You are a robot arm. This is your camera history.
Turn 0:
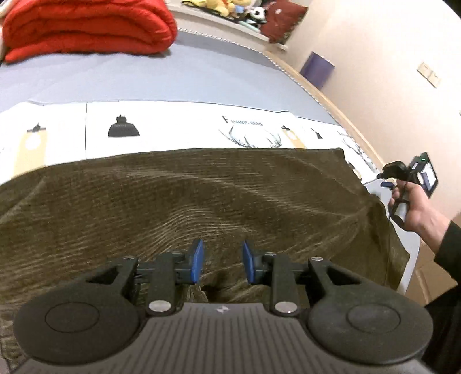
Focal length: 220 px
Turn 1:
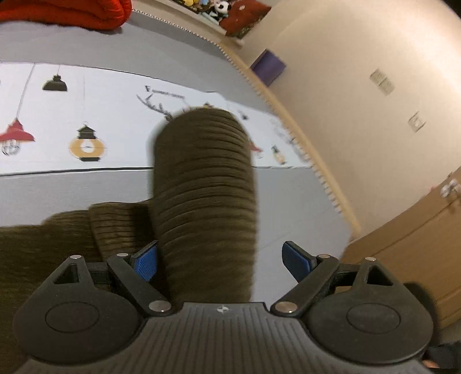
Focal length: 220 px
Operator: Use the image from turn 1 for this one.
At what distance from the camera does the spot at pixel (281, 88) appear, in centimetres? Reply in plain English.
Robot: The spot at pixel (281, 88) is at a depth of 140.1 cm.
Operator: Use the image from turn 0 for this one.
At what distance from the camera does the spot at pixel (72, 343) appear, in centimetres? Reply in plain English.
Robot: The spot at pixel (72, 343) has a depth from the camera of 3.5 cm.
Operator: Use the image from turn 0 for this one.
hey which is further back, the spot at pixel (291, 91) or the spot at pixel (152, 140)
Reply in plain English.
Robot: Of the spot at pixel (291, 91) and the spot at pixel (152, 140), the one sitting further away is the spot at pixel (291, 91).
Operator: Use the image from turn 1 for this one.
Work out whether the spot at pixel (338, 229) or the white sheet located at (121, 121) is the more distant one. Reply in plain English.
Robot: Between the spot at pixel (338, 229) and the white sheet located at (121, 121), the object deeper in the scene is the spot at pixel (338, 229).
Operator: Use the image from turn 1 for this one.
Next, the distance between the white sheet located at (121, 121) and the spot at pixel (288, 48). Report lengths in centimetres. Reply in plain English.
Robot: Taking depth into account, the white sheet located at (121, 121) and the spot at pixel (288, 48) are 148.9 cm apart.
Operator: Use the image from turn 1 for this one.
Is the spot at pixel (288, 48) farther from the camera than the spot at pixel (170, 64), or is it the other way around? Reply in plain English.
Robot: For the spot at pixel (288, 48) versus the spot at pixel (170, 64), the deeper object is the spot at pixel (288, 48).
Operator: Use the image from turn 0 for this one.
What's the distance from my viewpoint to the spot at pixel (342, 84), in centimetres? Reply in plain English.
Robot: Seen from the camera, the spot at pixel (342, 84) lies at a depth of 120.5 cm.
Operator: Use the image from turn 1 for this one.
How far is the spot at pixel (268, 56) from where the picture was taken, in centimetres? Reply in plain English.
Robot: From the lens, the spot at pixel (268, 56) is about 126.1 cm away.
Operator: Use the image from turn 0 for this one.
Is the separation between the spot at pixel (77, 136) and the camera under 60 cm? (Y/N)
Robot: Y.
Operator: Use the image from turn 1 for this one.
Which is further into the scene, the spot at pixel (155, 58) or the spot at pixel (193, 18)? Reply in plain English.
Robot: Ranking the spot at pixel (155, 58) and the spot at pixel (193, 18) by depth, the farther comes out as the spot at pixel (193, 18).
